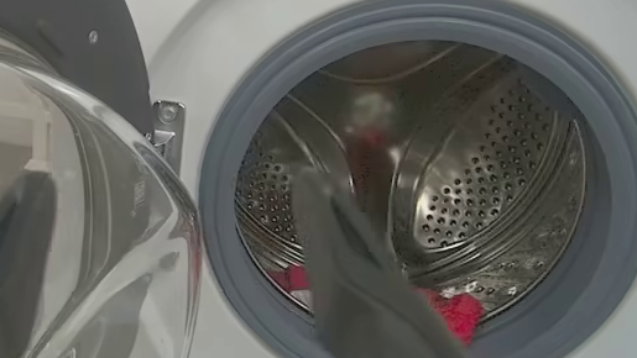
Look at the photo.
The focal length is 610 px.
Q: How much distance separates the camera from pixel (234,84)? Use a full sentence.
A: The estimated depth of pixel (234,84) from the camera is 46.8 centimeters.
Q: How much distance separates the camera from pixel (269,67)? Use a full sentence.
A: The estimated depth of pixel (269,67) from the camera is 46.0 centimeters.
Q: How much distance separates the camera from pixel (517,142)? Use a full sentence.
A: The estimated depth of pixel (517,142) from the camera is 83.1 centimeters.
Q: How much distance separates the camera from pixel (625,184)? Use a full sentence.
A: The estimated depth of pixel (625,184) from the camera is 49.4 centimeters.
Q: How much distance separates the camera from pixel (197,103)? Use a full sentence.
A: The estimated depth of pixel (197,103) from the camera is 47.2 centimeters.
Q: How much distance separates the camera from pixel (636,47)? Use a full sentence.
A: The estimated depth of pixel (636,47) from the camera is 46.2 centimeters.
